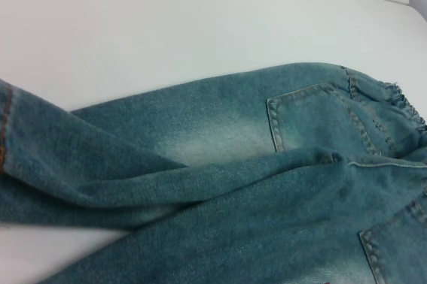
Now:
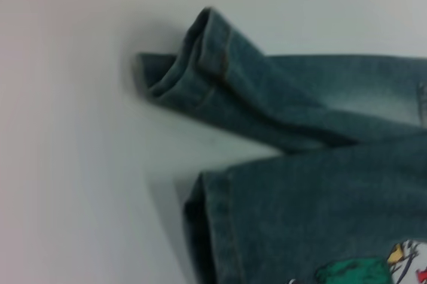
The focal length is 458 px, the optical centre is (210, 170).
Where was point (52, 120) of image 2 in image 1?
out of view
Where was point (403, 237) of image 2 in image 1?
out of view
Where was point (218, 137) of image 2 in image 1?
[25, 227]
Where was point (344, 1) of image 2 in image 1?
[188, 23]
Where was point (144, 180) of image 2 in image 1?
out of view
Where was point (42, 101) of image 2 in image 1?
out of view
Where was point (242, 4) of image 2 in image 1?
[56, 45]
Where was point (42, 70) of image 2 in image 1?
out of view
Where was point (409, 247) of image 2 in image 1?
out of view
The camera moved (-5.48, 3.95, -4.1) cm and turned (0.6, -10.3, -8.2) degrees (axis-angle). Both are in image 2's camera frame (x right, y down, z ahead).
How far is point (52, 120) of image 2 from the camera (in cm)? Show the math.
Match in image 1: out of view, so can't triangulate
Estimated depth: about 22.3 cm
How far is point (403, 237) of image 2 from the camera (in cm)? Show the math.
Match in image 1: out of view, so can't triangulate
Estimated depth: about 30.9 cm
